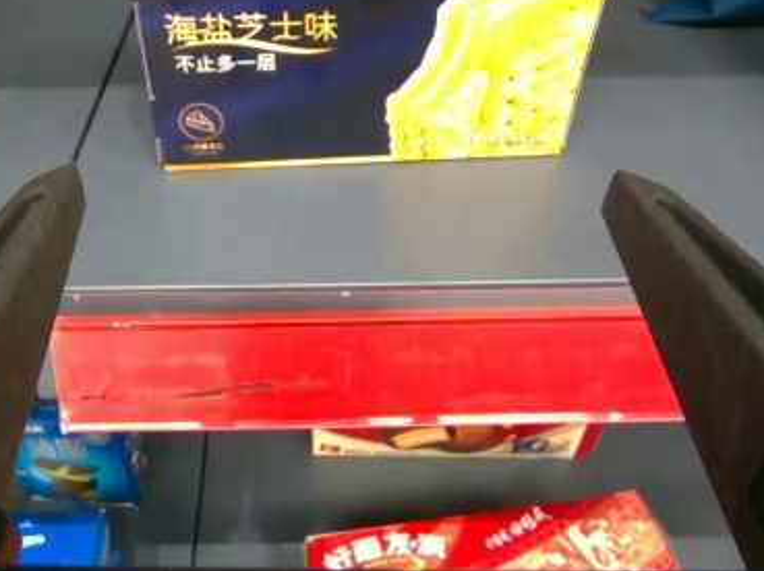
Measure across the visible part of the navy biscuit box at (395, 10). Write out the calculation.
Physical span ≈ 16.6 cm
Endpoints: (137, 19), (601, 4)
Span in the image = sqrt((601 - 137)^2 + (19 - 4)^2) = 464 px
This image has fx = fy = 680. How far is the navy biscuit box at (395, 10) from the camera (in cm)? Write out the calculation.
Distance = focal length * physical span / span in the image = 680 * 16.6 / 464 = 24.3 cm
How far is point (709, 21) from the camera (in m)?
0.37
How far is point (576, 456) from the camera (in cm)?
62.6
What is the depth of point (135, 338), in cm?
22.1
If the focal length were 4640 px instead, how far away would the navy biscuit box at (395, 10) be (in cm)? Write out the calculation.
Distance = focal length * physical span / span in the image = 4640 * 16.6 / 464 = 166.0 cm
